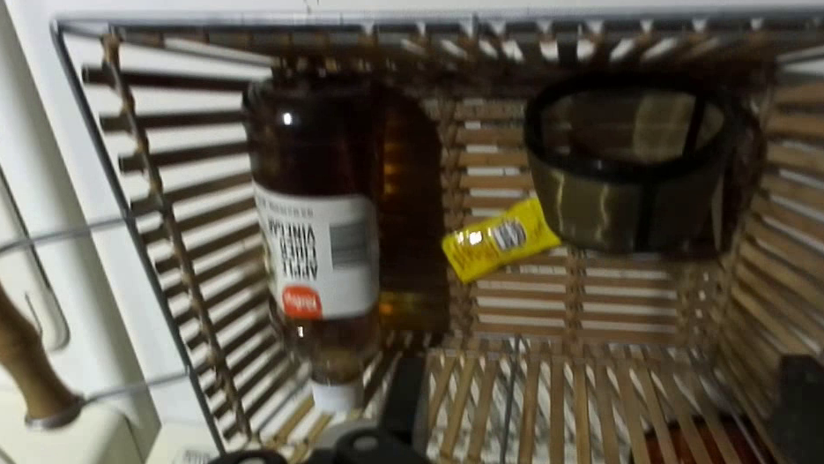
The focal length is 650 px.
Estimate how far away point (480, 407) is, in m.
0.425
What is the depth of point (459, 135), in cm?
37.4
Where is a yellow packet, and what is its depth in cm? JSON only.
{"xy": [500, 238], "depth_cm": 40.3}
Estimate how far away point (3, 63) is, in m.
0.374
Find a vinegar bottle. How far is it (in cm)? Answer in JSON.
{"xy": [319, 250], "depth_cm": 34.2}
